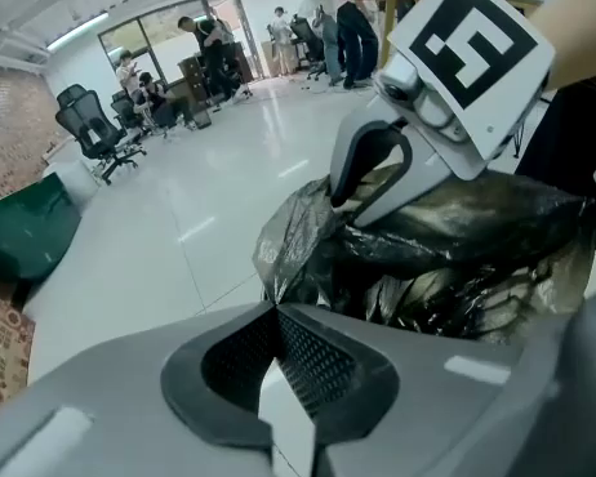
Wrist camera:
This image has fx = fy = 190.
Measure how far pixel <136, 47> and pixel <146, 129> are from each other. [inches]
I'd say 84.4in.
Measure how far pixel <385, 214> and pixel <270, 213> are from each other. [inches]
I'd say 24.7in.
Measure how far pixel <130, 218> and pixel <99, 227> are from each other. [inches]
I'd say 15.1in.
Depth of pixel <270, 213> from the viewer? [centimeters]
Roughly 75.5cm.
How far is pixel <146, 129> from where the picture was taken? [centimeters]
267.8cm.
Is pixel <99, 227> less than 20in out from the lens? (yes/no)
no
